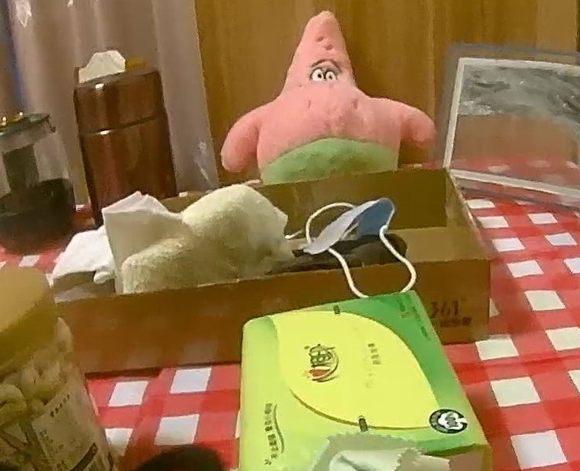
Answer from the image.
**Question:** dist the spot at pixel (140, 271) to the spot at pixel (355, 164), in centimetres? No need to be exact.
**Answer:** 30

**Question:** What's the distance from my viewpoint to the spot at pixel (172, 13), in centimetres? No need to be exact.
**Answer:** 156

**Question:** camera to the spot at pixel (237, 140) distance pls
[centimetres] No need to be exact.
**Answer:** 68

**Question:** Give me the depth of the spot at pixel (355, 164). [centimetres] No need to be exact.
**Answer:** 63

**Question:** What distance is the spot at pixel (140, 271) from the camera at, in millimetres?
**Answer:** 415

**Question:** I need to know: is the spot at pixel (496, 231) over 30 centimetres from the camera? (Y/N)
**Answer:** Y.

